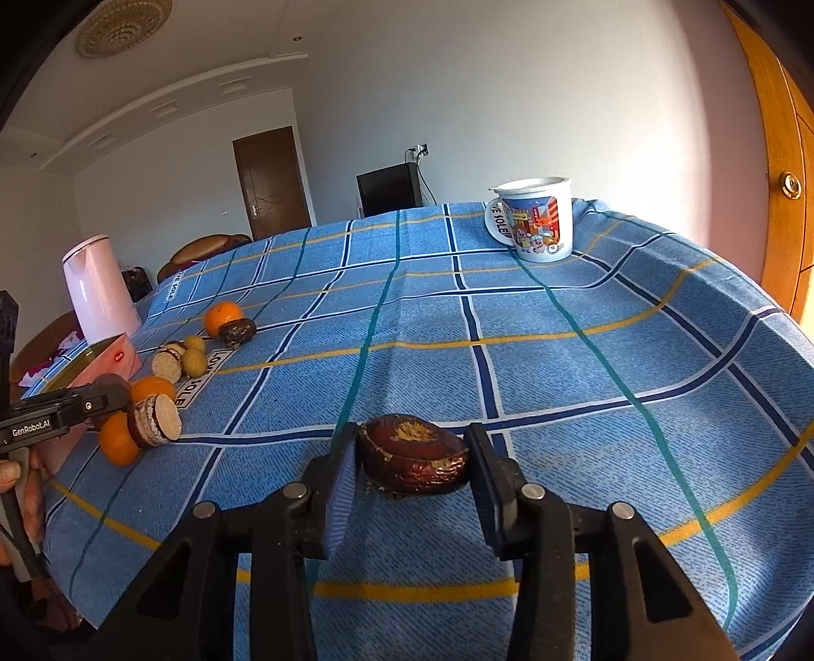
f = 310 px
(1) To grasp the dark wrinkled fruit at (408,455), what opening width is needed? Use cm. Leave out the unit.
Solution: 3.6
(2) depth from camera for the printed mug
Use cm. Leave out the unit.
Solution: 31.4
